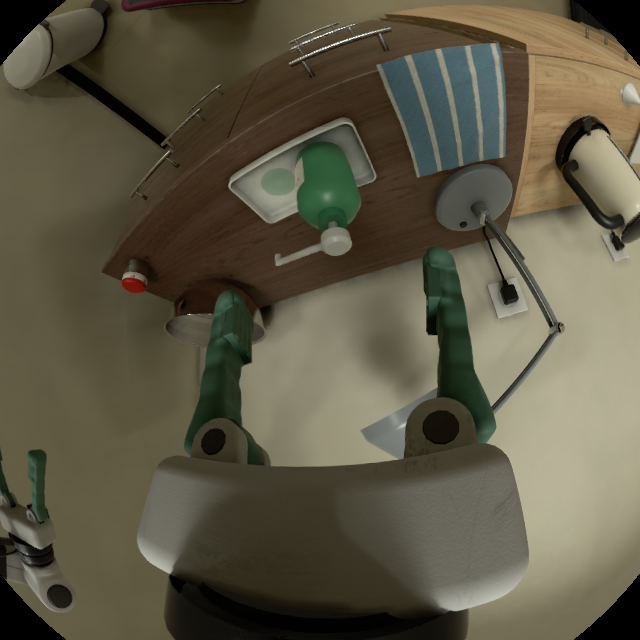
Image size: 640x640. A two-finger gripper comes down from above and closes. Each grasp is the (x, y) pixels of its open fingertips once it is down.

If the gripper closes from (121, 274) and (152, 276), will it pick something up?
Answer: Yes

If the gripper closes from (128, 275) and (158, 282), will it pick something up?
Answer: No

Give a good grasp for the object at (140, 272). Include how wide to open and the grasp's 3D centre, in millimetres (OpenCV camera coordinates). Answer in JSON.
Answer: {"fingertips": [[120, 271], [152, 279]], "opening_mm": 81, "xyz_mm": [-403, -98, 430]}

